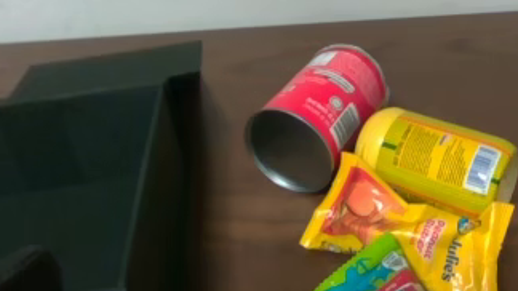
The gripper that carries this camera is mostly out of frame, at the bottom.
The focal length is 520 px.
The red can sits 24.4 cm from the gripper's fingertips.
